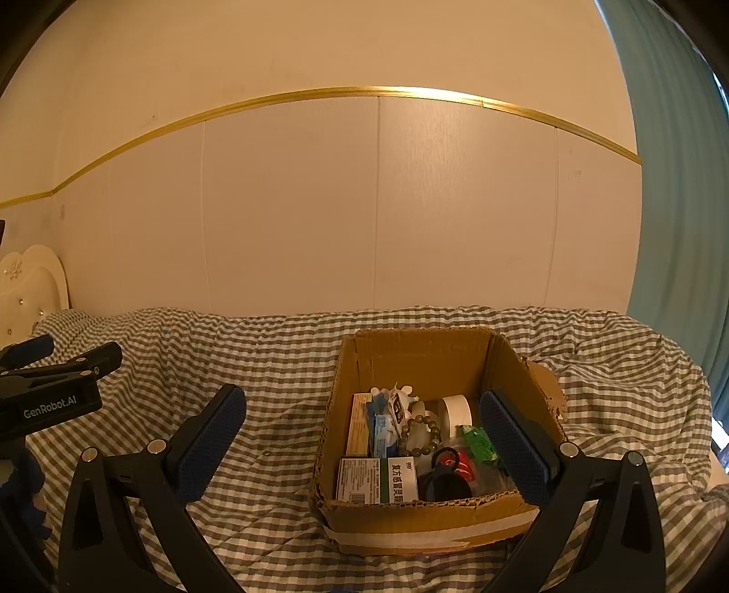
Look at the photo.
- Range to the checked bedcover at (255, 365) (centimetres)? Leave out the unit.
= 48.3
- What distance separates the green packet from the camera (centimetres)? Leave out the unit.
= 27.8
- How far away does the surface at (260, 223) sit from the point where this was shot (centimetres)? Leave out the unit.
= 54.0
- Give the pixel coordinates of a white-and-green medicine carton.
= (377, 480)
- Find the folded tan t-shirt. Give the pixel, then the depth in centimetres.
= Can't see any folded tan t-shirt
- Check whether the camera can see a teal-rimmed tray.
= No
